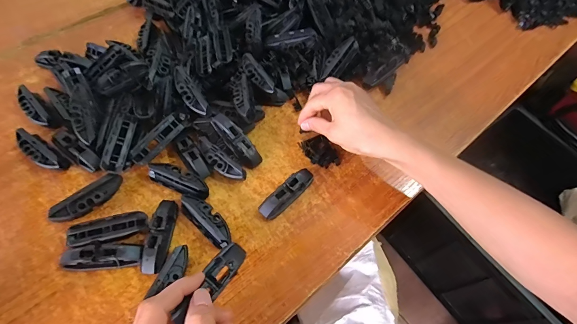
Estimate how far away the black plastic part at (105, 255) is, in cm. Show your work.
Edges: (60, 259), (142, 252)
Actual size ≈ 7.8 cm
Size in pixels = √((142 − 60)² + (259 − 252)²) = 82 px
Focal length ≈ 310 px
Distance from the camera = focal length × actual size ÷ size in pixels = 310 × 7.8 ÷ 82 = 29.5 cm
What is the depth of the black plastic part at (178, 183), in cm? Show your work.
Edges: (148, 166), (209, 192)
Actual size ≈ 7.2 cm
Size in pixels = √((209 − 148)² + (192 − 166)²) = 66 px
Distance from the camera = focal length × actual size ÷ size in pixels = 310 × 7.2 ÷ 66 = 33.8 cm
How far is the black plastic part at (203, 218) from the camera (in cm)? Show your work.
Edges: (183, 195), (230, 243)
Actual size ≈ 6.8 cm
Size in pixels = √((230 − 183)² + (243 − 195)²) = 67 px
Distance from the camera = focal length × actual size ÷ size in pixels = 310 × 6.8 ÷ 67 = 31.5 cm
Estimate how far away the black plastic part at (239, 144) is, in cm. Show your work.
Edges: (215, 115), (257, 166)
Actual size ≈ 7.5 cm
Size in pixels = √((257 − 215)² + (166 − 115)²) = 66 px
Distance from the camera = focal length × actual size ÷ size in pixels = 310 × 7.5 ÷ 66 = 35.2 cm
